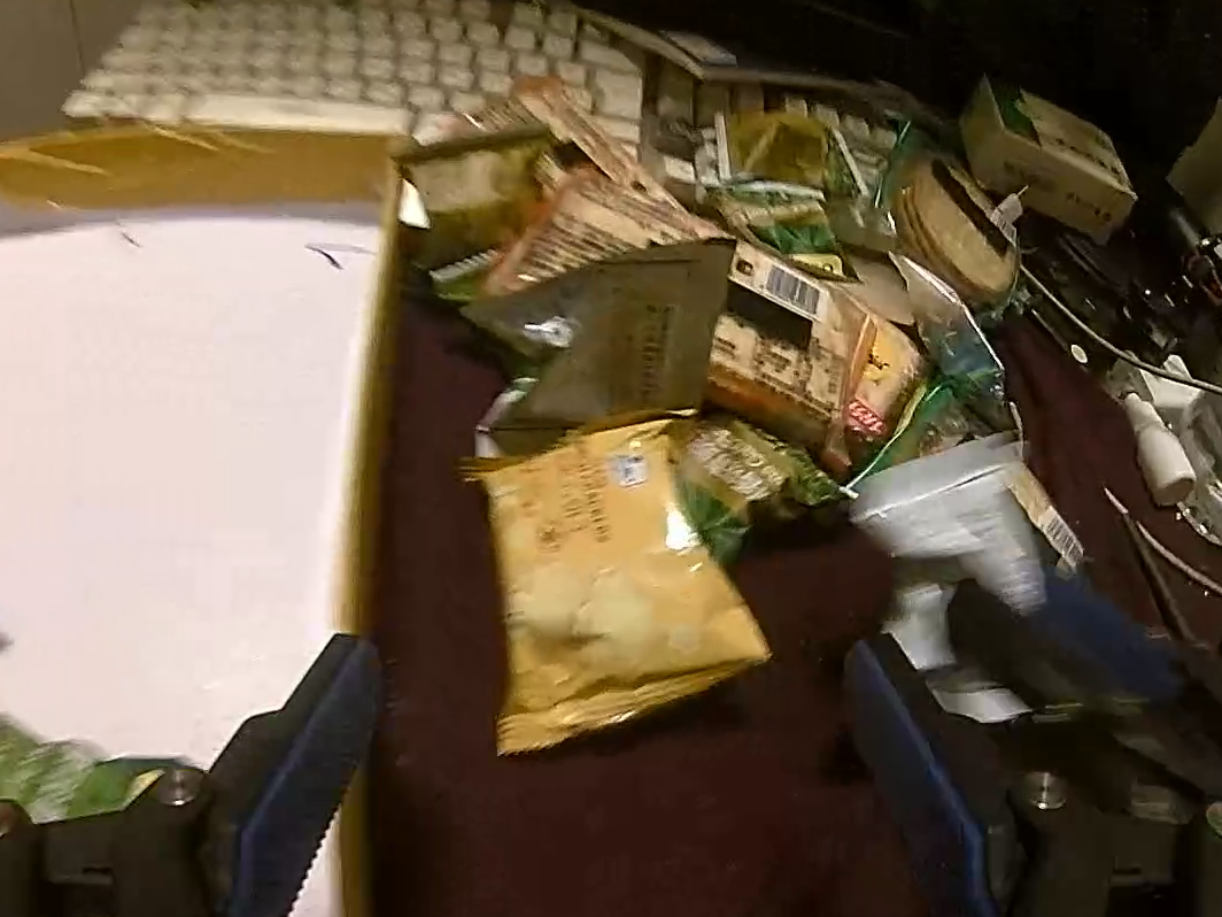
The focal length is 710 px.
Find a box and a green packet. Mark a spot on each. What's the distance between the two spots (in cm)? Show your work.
Box: pixel (1021, 140), depth ≈ 30.6 cm
Green packet: pixel (734, 472), depth ≈ 19.7 cm
Gap across the image ≈ 25.8 cm
Depth gap = 30.6 − 19.7 = 10.9 cm
Straight-line distance = √(gap across the image² + depth gap²) = √(25.8² + 10.9²) = 28.0 cm
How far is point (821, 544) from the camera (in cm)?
22.1
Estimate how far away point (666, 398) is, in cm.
19.5
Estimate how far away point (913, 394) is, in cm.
23.7
